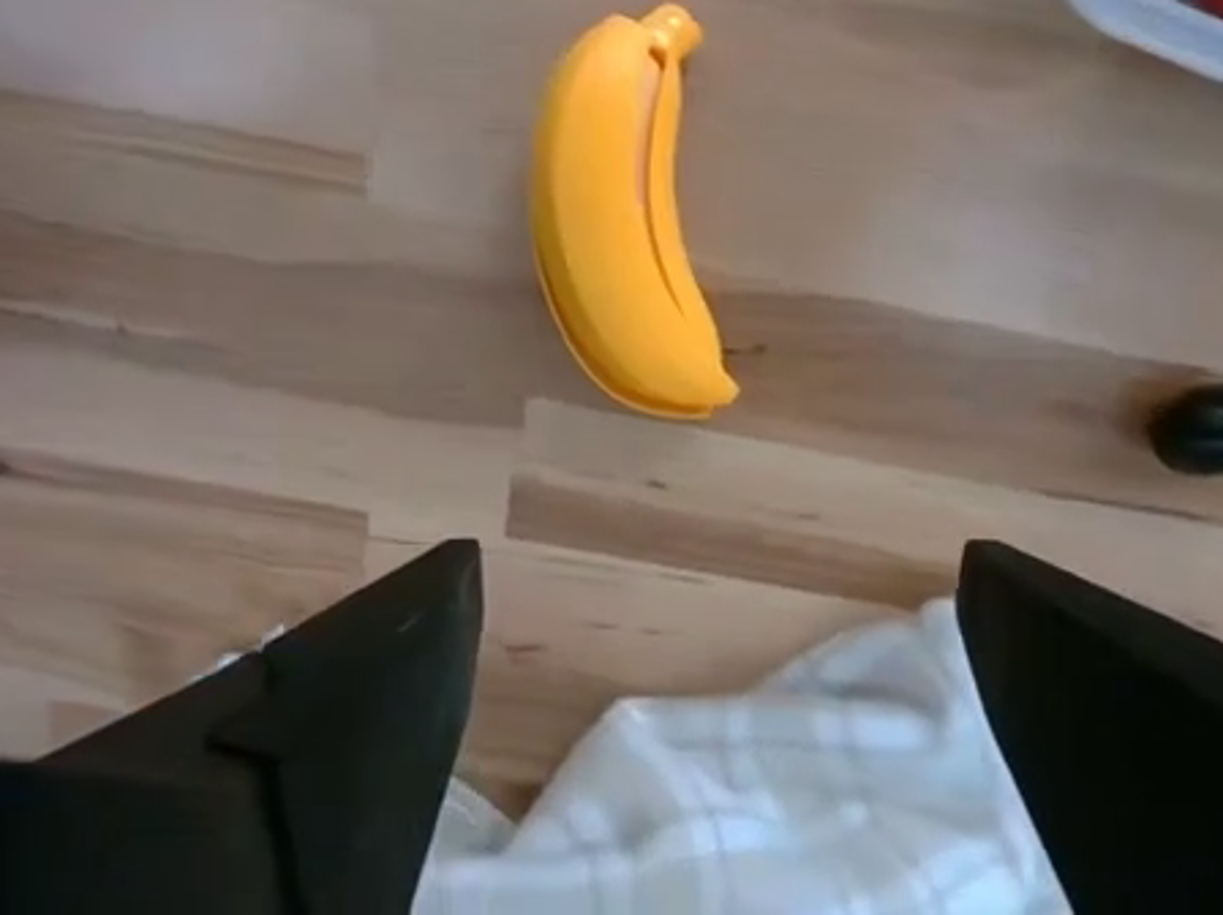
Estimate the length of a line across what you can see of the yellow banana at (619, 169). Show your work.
True span ≈ 8.9 cm
Opposite edges: (604, 21), (646, 411)
Span in pixels = √((646 - 604)² + (411 - 21)²) = 392 px
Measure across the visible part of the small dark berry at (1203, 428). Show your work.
True span ≈ 2.4 cm
Opposite edges: (1203, 382), (1203, 475)
Span in pixels = 475 - 382 = 93 px
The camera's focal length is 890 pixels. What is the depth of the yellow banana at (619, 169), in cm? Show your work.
Distance from the camera = focal length · true span / span in pixels = 890 · 8.9 / 392 = 20.2 cm
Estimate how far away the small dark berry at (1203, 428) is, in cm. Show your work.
Distance from the camera = focal length · true span / span in pixels = 890 · 2.4 / 93 = 23.0 cm
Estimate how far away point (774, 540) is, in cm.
25.8
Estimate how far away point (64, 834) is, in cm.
3.9
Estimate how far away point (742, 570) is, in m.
0.261
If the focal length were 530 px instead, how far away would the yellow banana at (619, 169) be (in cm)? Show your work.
Distance from the camera = focal length · true span / span in pixels = 530 · 8.9 / 392 = 12.0 cm
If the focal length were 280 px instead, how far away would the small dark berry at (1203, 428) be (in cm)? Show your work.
Distance from the camera = focal length · true span / span in pixels = 280 · 2.4 / 93 = 7.2 cm
